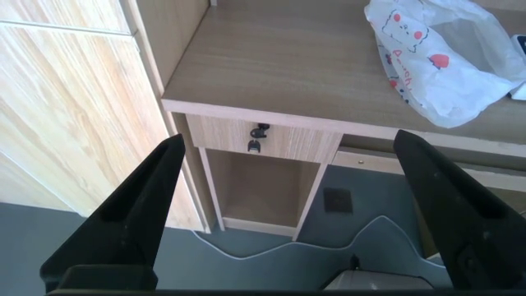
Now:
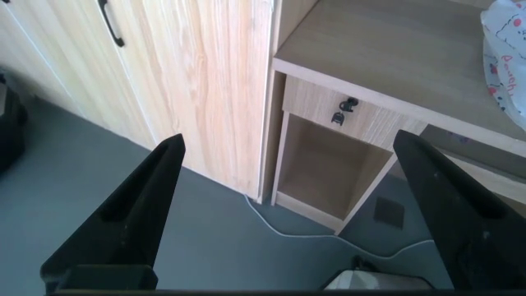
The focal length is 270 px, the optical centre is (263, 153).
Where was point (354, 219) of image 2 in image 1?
[307, 219]
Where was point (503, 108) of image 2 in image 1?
[407, 101]
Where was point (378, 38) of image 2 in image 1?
[274, 47]
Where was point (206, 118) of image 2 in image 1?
[115, 171]
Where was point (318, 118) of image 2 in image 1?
[235, 148]
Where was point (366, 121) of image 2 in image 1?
[284, 141]
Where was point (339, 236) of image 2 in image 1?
[297, 240]
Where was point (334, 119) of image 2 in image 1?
[250, 147]
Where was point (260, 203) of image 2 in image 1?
[209, 233]
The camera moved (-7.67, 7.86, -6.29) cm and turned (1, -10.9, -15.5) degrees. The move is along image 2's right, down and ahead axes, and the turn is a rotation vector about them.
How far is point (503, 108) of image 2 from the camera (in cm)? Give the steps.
Match in image 1: (407, 101)
Lens distortion: small
With the camera's turn undone = (407, 101) rotated by (-1, 10.9, 15.5) degrees = (490, 152)
Shift in y = 152 − 108 = 44 px
Pixels from centre = 152 − 153 = -1 px
Depth = (focal length × move down − pixels from centre × move ahead) / shift = (270 × 7.86 − (-1) × (-6.29)) / 44 = (2122.2 − 6.29) / 44 = 2115.91 / 44 = 48.1 cm
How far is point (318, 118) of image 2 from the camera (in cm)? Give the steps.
Match in image 1: (235, 148)
Lens distortion: small
With the camera's turn undone = (235, 148) rotated by (-1, 10.9, 15.5) degrees = (288, 152)
Shift in y = 152 − 118 = 34 px
Pixels from centre = 152 − 153 = -1 px
Depth = (focal length × move down − pixels from centre × move ahead) / shift = (270 × 7.86 − (-1) × (-6.29)) / 34 = (2122.2 − 6.29) / 34 = 2115.91 / 34 = 62.2 cm
